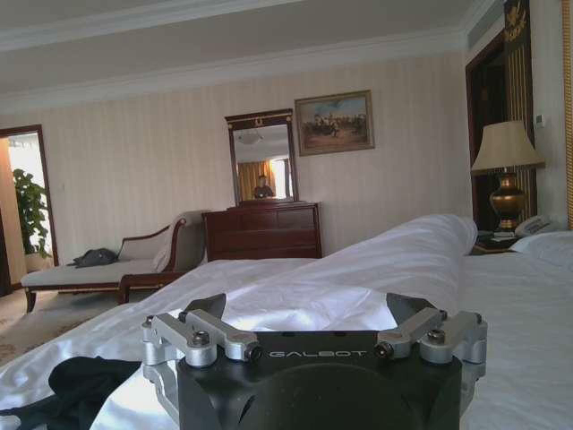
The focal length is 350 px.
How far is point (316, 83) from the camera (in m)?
3.719
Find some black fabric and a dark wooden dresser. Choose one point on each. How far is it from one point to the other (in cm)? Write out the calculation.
Black fabric: pixel (96, 257), depth ≈ 389.2 cm
Dark wooden dresser: pixel (271, 230), depth ≈ 343.2 cm
Gap in the image plane ≈ 199.1 cm
Depth gap = 389.2 - 343.2 = 46.0 cm
Distance = √(gap in the image plane² + depth gap²) = √(199.1² + 46.0²) = 204.3 cm
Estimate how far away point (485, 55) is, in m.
2.973
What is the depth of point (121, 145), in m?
4.088
